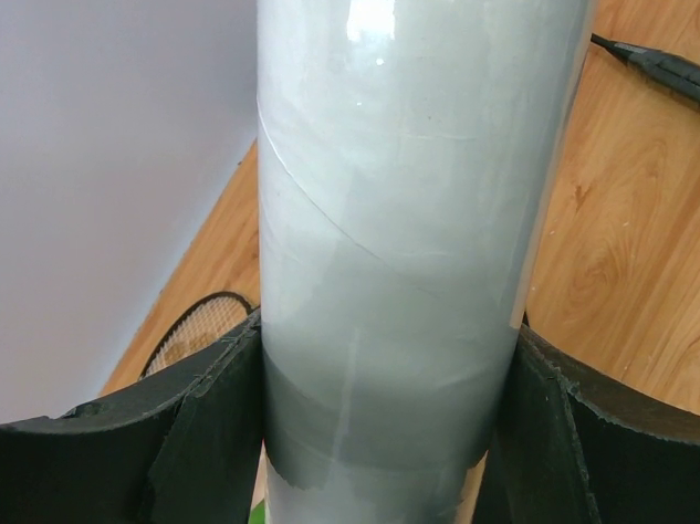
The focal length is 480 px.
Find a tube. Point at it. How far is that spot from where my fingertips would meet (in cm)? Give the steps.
Where the fingertips would meet: at (383, 319), depth ≈ 14.9 cm
Tube: at (416, 84), depth ≈ 7.0 cm
Forward = object depth - fingertip depth = 7.0 - 14.9 = -7.9 cm
Right of the fingertips ≈ 0.6 cm
Down from the fingertips ≈ -4.4 cm
Straight-line distance = sqrt(forward^2 + right^2 + down^2) = sqrt((-7.9)^2 + 0.6^2 + (-4.4)^2) = 9.1 cm
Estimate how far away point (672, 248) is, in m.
0.33
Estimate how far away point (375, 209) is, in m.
0.08
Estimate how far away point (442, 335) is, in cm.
8.9
